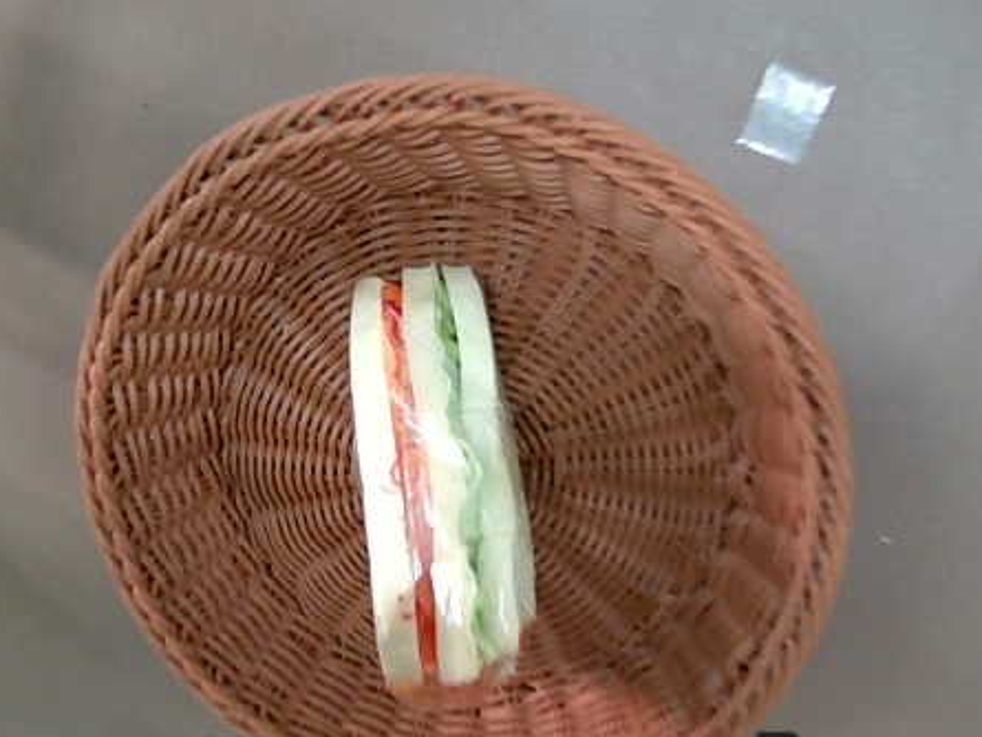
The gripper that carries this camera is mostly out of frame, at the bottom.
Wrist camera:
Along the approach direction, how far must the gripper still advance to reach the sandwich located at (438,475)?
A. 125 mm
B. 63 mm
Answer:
A.
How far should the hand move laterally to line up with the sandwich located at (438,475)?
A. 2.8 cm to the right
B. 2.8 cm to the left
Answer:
B.
